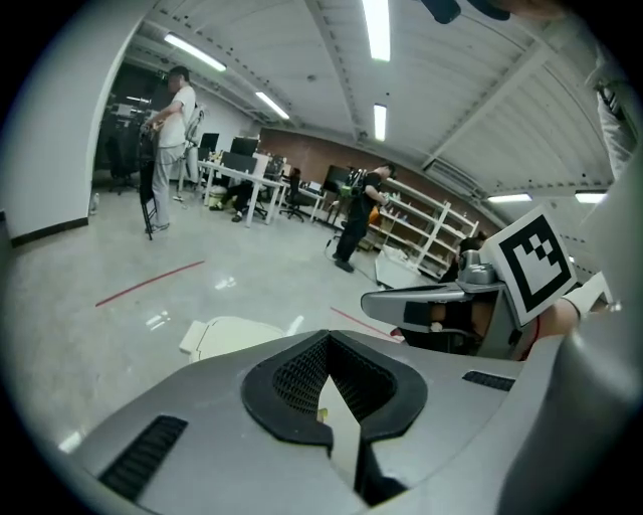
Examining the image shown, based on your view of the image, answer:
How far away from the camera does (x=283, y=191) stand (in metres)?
4.00

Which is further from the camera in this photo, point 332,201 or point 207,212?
point 332,201

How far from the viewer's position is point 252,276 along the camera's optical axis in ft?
3.98

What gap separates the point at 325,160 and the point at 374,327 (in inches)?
176.06

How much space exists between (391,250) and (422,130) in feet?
8.16

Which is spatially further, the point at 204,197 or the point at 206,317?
the point at 204,197

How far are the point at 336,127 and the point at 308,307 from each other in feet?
15.17

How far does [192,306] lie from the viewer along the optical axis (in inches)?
28.38

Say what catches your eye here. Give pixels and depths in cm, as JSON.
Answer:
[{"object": "bin", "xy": [230, 338], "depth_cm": 35.8}]

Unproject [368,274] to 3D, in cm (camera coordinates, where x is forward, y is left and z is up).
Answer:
(222.7, -65.6, -25.9)

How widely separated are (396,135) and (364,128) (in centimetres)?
76.2

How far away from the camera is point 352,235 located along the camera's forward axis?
6.475 feet

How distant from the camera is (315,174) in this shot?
421.0cm

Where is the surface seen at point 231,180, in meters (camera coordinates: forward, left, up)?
(2.520, 1.817, 1.495)

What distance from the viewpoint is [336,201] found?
12.586 feet

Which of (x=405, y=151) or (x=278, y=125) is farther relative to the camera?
(x=278, y=125)

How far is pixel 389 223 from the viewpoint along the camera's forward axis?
3.53 meters

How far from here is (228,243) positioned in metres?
1.49
